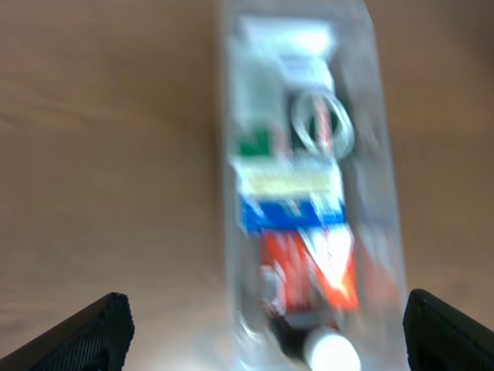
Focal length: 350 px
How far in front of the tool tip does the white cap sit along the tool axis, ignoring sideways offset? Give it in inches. 4.2
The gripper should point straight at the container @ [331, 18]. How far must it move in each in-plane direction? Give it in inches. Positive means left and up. -2.7, 2.9
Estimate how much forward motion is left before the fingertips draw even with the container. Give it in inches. 11.8
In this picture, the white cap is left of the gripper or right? right
